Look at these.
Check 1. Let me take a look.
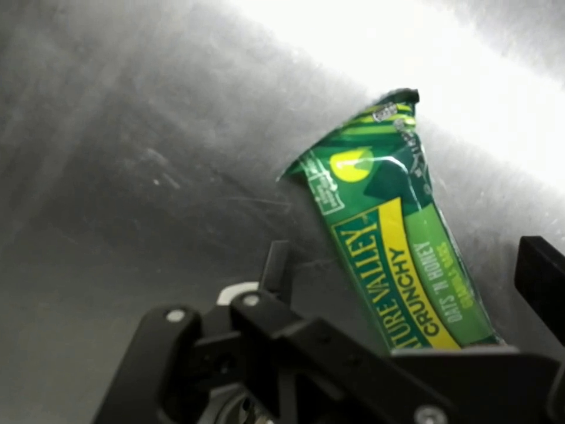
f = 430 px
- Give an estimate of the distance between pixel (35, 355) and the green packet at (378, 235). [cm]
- 14.0 cm
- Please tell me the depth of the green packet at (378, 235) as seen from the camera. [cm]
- 14.4 cm
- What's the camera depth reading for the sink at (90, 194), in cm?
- 16.7 cm
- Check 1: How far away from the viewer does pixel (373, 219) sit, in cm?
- 14.4 cm
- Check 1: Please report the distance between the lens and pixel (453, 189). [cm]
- 16.3 cm
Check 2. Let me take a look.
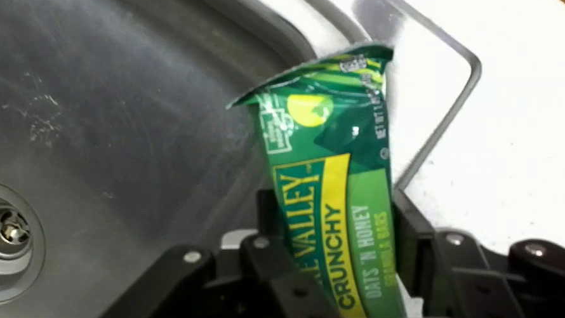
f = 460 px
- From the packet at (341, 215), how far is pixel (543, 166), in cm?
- 15.3 cm
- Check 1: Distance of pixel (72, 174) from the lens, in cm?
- 16.6 cm
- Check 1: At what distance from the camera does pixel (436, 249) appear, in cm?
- 14.1 cm
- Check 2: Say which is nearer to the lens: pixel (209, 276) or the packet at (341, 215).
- pixel (209, 276)
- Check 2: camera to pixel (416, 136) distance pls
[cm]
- 24.5 cm
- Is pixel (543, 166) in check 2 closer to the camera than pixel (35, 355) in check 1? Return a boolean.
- false
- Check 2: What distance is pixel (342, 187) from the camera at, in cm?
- 15.0 cm
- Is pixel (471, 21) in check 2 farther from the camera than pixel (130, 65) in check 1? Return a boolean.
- true
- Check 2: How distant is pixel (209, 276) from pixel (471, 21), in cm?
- 19.2 cm
